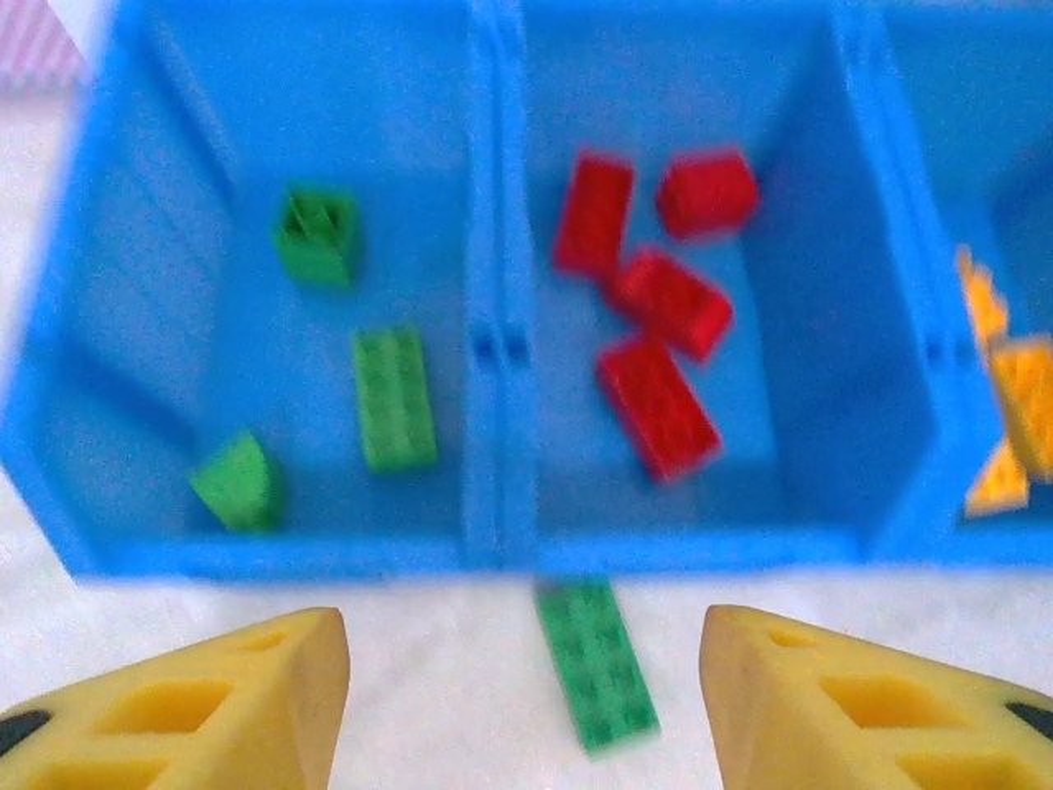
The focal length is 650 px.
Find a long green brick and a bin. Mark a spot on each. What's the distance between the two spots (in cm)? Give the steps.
Long green brick: at (596, 659), depth ≈ 26.4 cm
Bin: at (691, 552), depth ≈ 24.4 cm
Gap in the image plane ≈ 5.9 cm
Depth gap = 26.4 - 24.4 = 2.0 cm
Straight-line distance = √(gap in the image plane² + depth gap²) = √(5.9² + 2.0²) = 6.2 cm
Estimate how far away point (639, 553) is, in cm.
24.2
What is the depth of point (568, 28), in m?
0.276
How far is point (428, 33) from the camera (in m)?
0.273
